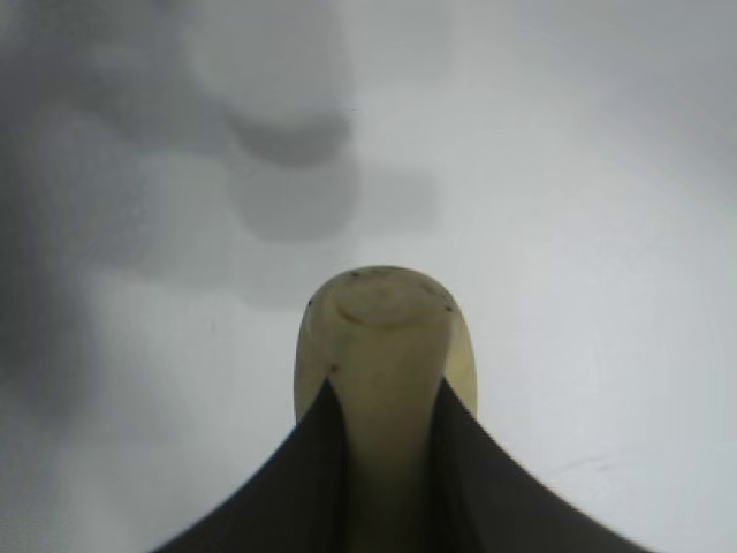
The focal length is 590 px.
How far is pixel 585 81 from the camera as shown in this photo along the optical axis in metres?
0.287

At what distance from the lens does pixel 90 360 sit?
0.991ft

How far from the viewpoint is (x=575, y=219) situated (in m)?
0.292

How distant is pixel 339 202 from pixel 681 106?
171 mm

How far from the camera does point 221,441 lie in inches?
12.04

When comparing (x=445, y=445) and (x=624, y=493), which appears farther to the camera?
(x=624, y=493)

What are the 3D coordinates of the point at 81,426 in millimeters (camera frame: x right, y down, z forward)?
(-149, 84, 306)

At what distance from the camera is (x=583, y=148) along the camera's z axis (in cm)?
28.9

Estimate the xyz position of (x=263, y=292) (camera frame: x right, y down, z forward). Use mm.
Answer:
(-55, 14, 299)

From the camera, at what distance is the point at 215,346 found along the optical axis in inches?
11.90

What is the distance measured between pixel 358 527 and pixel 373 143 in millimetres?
217

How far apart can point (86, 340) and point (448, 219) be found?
0.192 metres

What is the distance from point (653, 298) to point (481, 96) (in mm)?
131

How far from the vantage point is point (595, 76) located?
0.939ft

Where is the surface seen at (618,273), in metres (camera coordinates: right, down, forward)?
(0.122, 0.005, 0.293)

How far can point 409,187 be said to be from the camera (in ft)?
0.962

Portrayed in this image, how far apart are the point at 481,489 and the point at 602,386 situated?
24.5cm

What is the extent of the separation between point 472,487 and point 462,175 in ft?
0.753

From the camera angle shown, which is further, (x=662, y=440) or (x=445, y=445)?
(x=662, y=440)

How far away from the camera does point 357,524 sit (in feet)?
0.335
